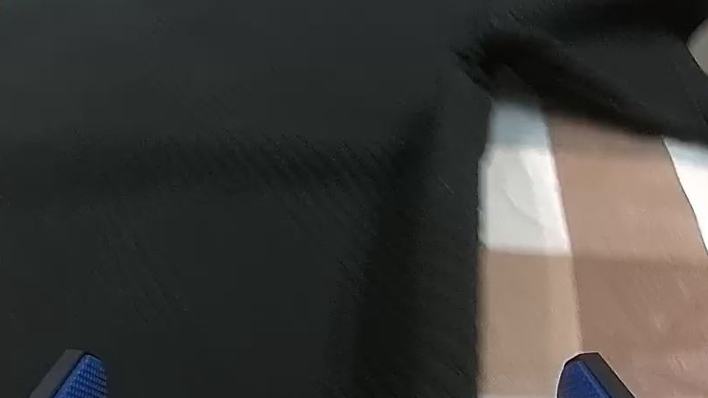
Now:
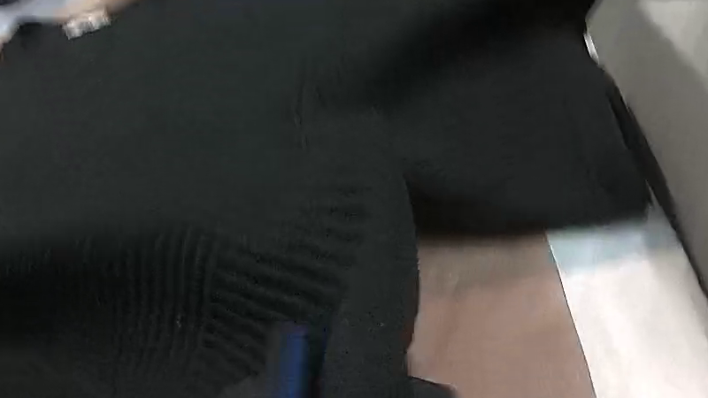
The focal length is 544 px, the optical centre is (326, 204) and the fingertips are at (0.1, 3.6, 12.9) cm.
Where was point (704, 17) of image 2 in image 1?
out of view
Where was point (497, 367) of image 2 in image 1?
[631, 199]
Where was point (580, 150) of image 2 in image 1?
[688, 99]
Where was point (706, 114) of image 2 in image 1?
out of view
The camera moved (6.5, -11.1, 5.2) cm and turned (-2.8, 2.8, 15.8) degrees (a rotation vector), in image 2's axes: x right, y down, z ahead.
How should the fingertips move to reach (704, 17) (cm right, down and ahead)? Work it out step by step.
Match in image 1: out of view, so can't triangulate
Estimated depth ≈ 21.2 cm
Right of the camera ≈ 18.9 cm
Down from the camera ≈ -9.4 cm
Offset = (right, down, depth) − fingertips = (18.9, -9.4, 21.2) − (0.1, 3.6, 12.9) = (18.8, -13.0, 8.3) cm
Between the fingers? no
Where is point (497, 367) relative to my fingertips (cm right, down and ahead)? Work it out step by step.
Match in image 1: (631, 199)
Lens distortion: too large to triangulate
Estimated depth ≈ 18.3 cm
Right of the camera ≈ 6.2 cm
Down from the camera ≈ 5.9 cm
Offset = (right, down, depth) − fingertips = (6.2, 5.9, 18.3) − (0.1, 3.6, 12.9) = (6.1, 2.3, 5.4) cm
Between the fingers? no
